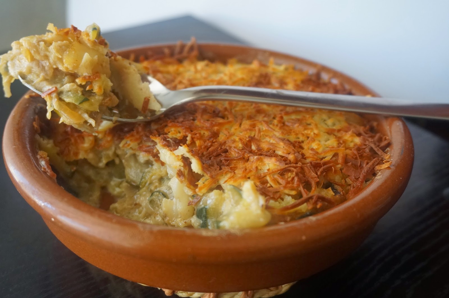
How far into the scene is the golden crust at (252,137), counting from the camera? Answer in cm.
Roughly 23.4 cm from the viewpoint.

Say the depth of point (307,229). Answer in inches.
I'd say 7.5 in.

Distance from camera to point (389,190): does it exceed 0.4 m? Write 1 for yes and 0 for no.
0

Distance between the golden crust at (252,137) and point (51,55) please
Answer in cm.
Roughly 9.3 cm in a straight line.

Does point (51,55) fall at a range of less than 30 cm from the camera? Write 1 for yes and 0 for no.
1

